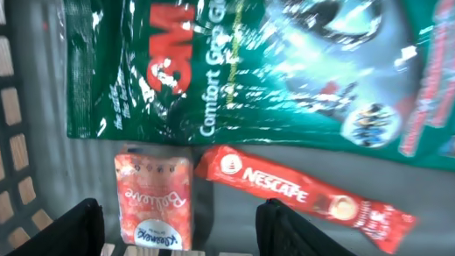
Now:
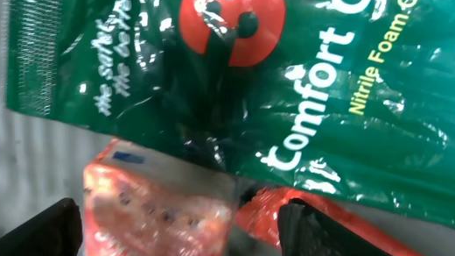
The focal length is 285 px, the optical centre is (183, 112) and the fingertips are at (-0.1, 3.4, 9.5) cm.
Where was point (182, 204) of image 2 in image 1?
[165, 161]
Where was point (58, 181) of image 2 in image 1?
[95, 180]
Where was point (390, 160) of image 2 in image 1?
[252, 120]
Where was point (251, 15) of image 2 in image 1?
[177, 71]
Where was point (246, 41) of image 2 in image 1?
[177, 82]
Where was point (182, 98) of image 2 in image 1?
[155, 114]
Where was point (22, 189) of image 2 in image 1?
[73, 191]
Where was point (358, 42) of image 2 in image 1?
[222, 74]
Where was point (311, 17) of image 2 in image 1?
[200, 68]
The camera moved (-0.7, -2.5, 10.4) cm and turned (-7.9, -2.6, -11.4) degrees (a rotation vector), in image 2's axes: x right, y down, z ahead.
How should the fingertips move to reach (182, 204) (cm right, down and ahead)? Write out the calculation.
In image 1: (165, 161)
Lens distortion: small
Without the rotation = (165, 161) rotated by (7.9, 2.6, 11.4) degrees = (173, 118)
Disparity in y = 118 - 204 = -86 px
Pixels from centre = 118 - 112 = 6 px
Depth = (focal length * move down - pixels from centre * move ahead) / disparity = (285 * (-2.5) - 6 * 10.4) / (-86) = (-712.5 - 62.4) / (-86) = -774.9 / (-86) = 9.0 cm
Right of the camera = (x - centre x) * depth / focal length = (182 - 183) * 9.0 / 285 = 0.0 cm
Down from the camera = (y - centre y) * depth / focal length = (204 - 112) * 9.0 / 285 = 2.9 cm
Offset = (right, down, depth) - fingertips = (0.0, 2.9, 9.0) - (-0.1, 3.4, 9.5) = (0.1, -0.5, -0.5) cm
Is that point where the fingertips would close? yes
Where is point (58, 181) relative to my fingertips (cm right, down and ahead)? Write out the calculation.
In image 1: (95, 180)
Lens distortion: small
Without the rotation = (95, 180) rotated by (7.9, 2.6, 11.4) degrees = (103, 122)
Disparity in y = 122 - 181 = -59 px
Pixels from centre = 122 - 112 = 10 px
Depth = (focal length * move down - pixels from centre * move ahead) / disparity = (285 * (-2.5) - 10 * 10.4) / (-59) = (-712.5 - 104) / (-59) = -816.5 / (-59) = 13.8 cm
Right of the camera = (x - centre x) * depth / focal length = (58 - 183) * 13.8 / 285 = -6.1 cm
Down from the camera = (y - centre y) * depth / focal length = (181 - 112) * 13.8 / 285 = 3.3 cm
Offset = (right, down, depth) - fingertips = (-6.1, 3.3, 13.8) - (-0.1, 3.4, 9.5) = (-6.0, -0.1, 4.3) cm
Is that point where the fingertips would close? no
